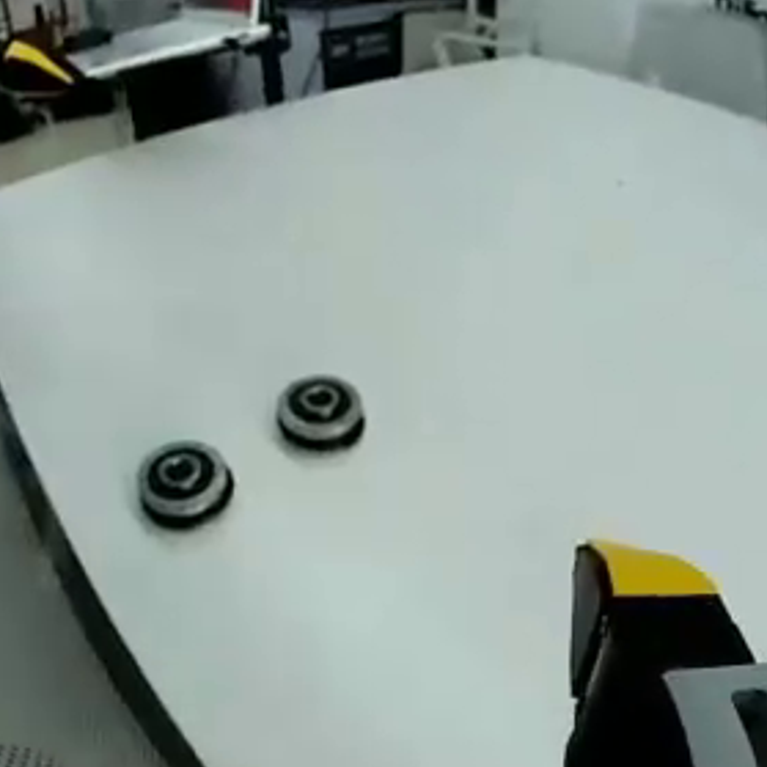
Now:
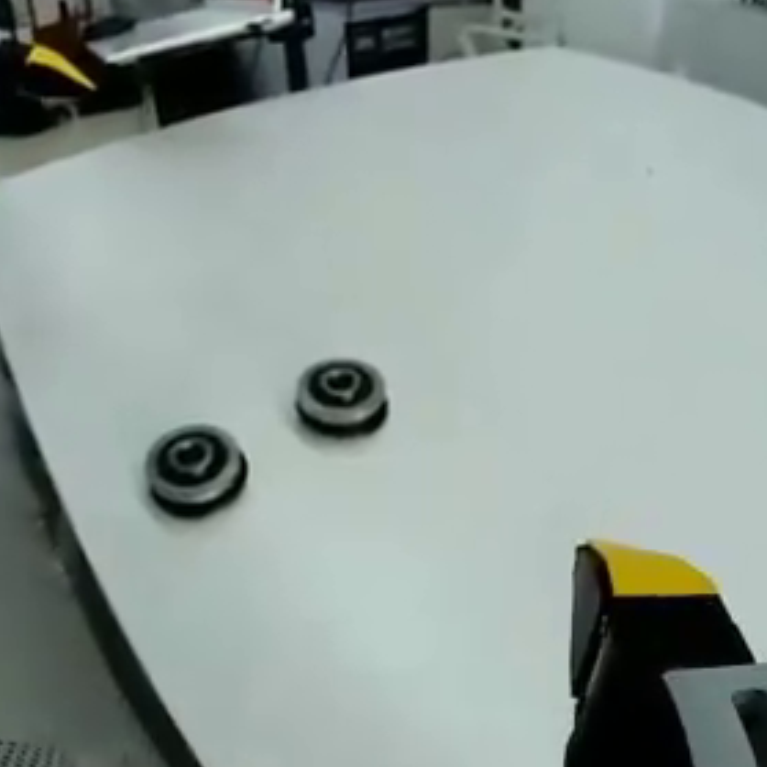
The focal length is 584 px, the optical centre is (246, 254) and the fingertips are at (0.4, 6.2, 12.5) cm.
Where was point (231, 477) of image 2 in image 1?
[218, 491]
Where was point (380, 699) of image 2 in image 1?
[367, 699]
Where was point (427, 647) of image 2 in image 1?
[410, 649]
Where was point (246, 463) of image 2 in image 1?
[232, 477]
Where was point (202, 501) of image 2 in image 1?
[191, 514]
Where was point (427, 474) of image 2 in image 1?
[406, 487]
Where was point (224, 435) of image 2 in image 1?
[210, 451]
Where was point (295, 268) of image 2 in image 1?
[273, 284]
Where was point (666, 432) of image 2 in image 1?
[640, 440]
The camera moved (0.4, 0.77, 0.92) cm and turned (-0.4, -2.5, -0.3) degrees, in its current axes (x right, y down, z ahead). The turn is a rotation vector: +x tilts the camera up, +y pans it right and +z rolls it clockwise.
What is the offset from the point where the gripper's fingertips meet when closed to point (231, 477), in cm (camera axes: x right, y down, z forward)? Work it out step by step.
Match in image 1: (218, 491)
Lens distortion: small
Without the rotation = (218, 491) rotated by (0.4, 2.5, 0.3) degrees = (242, 486)
Disparity in x = 242 - 231 = 11 px
Pixels from centre = 242 - 246 = -4 px
Depth = (focal length * move right - pixels from centre * move ahead) / disparity = (584 * 0.4 - (-4) * 0.92) / 11 = (233.6 - (-3.68)) / 11 = 237.28 / 11 = 21.6 cm
Right of the camera: about -0.6 cm
Down from the camera: about 8.7 cm
Offset = (right, down, depth) - fingertips = (-0.6, 8.7, 21.6) - (0.4, 6.2, 12.5) = (-1.0, 2.5, 9.1) cm
Between the fingers? no
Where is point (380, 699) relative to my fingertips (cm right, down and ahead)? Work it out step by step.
Match in image 1: (367, 699)
Lens distortion: too large to triangulate
Depth: about 14.7 cm
Right of the camera: about 4.4 cm
Down from the camera: about 14.6 cm
Offset = (right, down, depth) - fingertips = (4.4, 14.6, 14.7) - (0.4, 6.2, 12.5) = (4.0, 8.4, 2.2) cm
Between the fingers? no
